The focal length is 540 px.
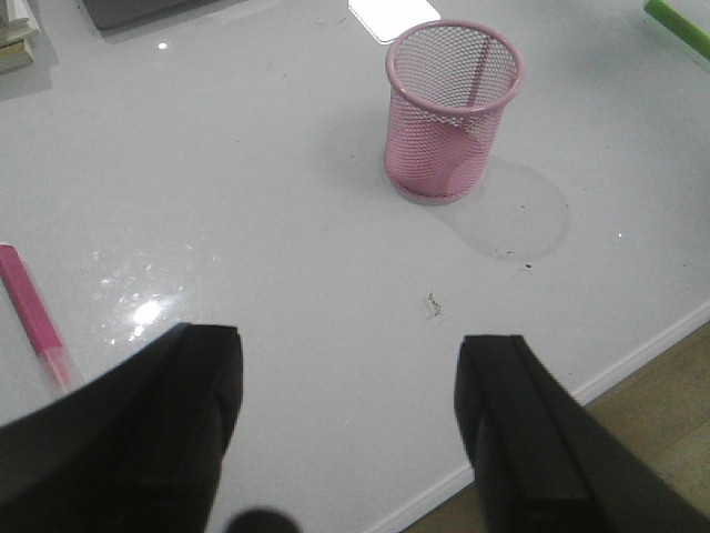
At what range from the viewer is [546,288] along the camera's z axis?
38.1cm

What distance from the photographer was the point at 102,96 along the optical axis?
0.478 metres

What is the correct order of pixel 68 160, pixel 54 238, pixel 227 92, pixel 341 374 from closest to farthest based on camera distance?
pixel 341 374 → pixel 54 238 → pixel 68 160 → pixel 227 92

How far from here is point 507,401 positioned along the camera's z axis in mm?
90

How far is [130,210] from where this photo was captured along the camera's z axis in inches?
16.27

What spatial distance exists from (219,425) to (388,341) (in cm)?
26.8

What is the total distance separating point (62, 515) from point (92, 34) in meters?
0.552

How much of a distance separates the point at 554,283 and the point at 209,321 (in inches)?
9.41

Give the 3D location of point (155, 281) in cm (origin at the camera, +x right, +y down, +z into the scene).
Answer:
(-14.0, 2.8, 38.1)

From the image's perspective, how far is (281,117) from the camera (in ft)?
1.528

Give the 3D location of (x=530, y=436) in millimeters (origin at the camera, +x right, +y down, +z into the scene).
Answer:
(26, 29, 82)

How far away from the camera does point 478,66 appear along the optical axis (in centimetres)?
38.8

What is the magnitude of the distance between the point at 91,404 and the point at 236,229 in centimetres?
32.9

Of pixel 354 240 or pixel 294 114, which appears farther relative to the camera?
pixel 294 114

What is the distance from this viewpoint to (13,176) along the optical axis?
0.430 metres

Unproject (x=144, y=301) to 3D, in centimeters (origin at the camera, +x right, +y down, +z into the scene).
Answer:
(-14.4, 4.1, 37.3)

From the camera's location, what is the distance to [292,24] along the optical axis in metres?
0.531

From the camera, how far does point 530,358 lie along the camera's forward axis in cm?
10.3

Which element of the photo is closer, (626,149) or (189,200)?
(189,200)

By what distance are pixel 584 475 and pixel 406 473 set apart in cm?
26.4

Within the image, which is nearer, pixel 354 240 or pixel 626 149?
pixel 354 240

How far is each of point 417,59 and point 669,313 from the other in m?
0.246

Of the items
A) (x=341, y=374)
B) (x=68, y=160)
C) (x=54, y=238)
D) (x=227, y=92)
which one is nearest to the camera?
(x=341, y=374)
